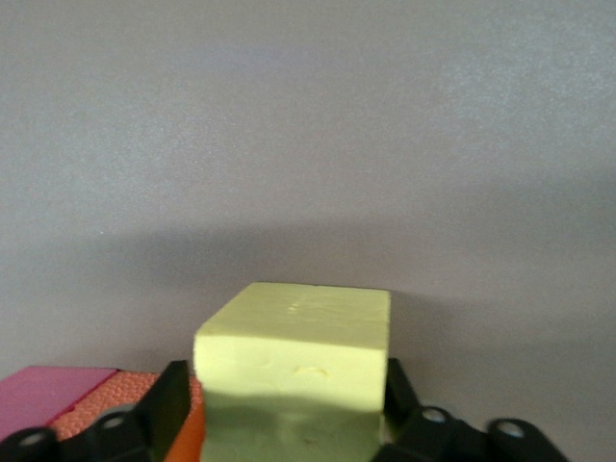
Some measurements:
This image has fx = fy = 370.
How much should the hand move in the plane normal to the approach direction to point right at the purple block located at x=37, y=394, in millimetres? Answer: Left: 124 mm; down: 22 mm
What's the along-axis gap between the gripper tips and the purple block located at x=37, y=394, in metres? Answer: 0.017 m
